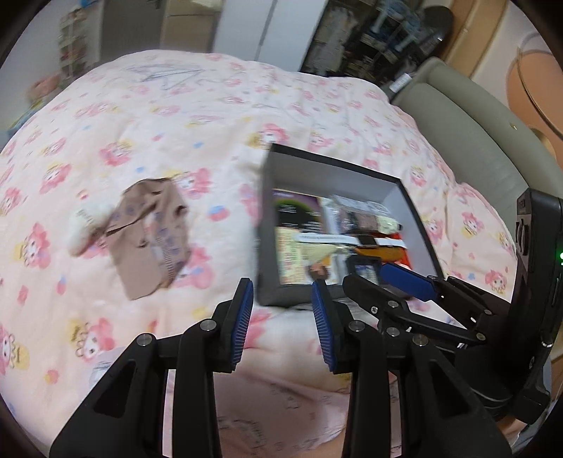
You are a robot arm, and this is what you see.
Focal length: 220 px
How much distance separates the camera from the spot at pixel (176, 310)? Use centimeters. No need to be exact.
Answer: approx. 23 cm
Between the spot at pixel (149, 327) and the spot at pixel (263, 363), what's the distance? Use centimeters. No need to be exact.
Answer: approx. 15 cm
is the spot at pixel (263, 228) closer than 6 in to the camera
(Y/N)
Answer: N
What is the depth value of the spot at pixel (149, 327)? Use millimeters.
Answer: approx. 225 mm
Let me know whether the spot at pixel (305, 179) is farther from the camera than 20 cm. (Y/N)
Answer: Y
